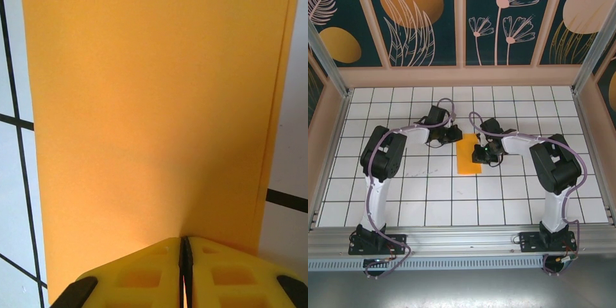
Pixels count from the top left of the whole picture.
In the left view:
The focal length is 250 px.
the sheet at pixel (149, 116) horizontal side vs hand - Left
required vertical TCP shift to the sheet at pixel (149, 116), wrist frame - Up 5 centimetres
